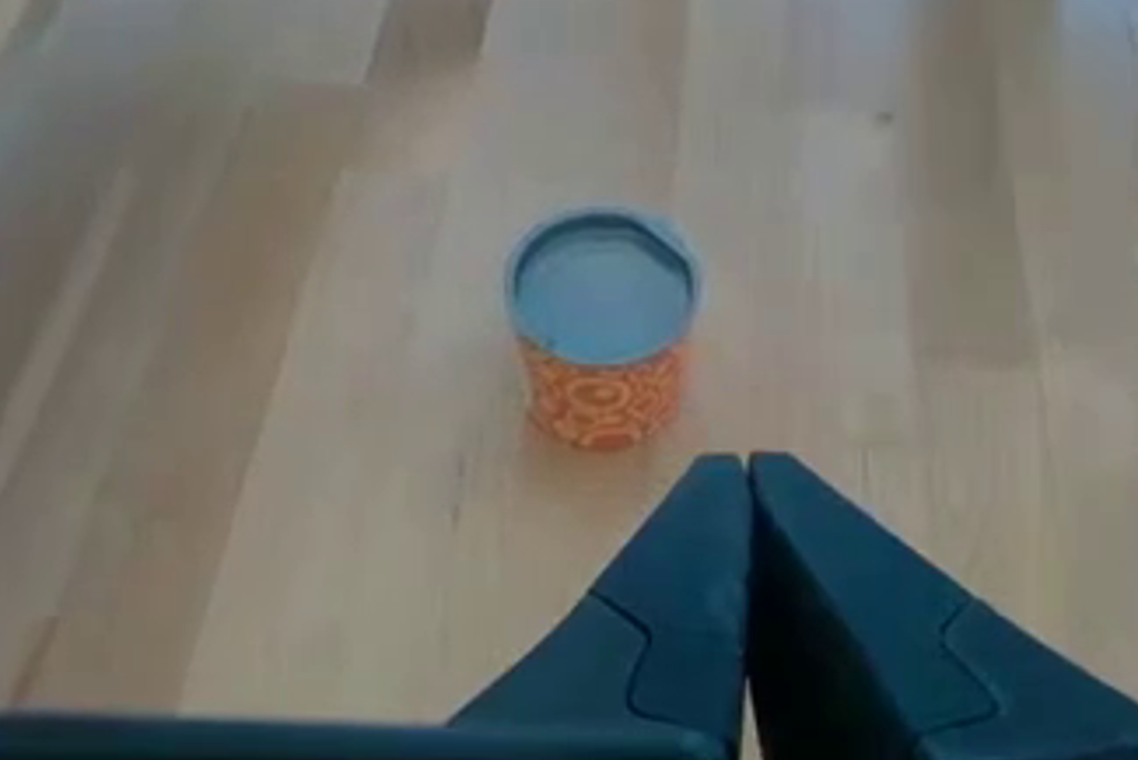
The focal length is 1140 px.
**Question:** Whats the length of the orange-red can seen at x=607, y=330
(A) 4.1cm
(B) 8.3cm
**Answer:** B

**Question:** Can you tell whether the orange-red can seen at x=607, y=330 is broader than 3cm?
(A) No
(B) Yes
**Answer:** B

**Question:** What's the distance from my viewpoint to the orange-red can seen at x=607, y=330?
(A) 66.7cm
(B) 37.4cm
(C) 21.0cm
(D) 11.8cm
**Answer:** B

